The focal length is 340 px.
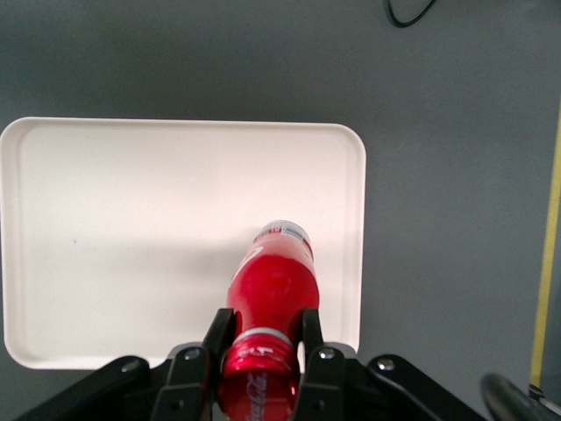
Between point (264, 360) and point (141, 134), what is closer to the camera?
point (264, 360)

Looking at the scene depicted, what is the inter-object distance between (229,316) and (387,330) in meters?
0.29

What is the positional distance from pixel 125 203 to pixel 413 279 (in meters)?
0.33

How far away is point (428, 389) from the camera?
0.291 feet

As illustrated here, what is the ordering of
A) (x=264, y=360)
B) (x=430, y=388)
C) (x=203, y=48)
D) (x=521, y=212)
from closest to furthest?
(x=430, y=388) → (x=264, y=360) → (x=203, y=48) → (x=521, y=212)

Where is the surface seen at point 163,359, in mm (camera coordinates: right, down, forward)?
(-134, 164, 372)

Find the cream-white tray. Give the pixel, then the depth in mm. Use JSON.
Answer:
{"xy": [131, 218], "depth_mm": 361}

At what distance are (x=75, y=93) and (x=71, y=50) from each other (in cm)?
4.4

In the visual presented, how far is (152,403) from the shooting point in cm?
7.8

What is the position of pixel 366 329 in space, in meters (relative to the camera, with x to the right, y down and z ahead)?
(0.093, 0.133, 0.379)

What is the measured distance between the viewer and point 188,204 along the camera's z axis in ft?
1.19

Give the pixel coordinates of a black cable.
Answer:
(402, 24)

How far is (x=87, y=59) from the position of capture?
35.0 cm

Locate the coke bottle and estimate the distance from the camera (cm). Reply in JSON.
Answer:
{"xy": [272, 281], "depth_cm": 15.8}

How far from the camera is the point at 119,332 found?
0.37 m

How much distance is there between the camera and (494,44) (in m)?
0.36

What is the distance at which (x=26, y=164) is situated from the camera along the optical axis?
1.162 ft

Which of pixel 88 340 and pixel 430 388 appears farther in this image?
pixel 88 340

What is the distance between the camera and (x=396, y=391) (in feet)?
0.30

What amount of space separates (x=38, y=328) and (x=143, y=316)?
4.54 inches
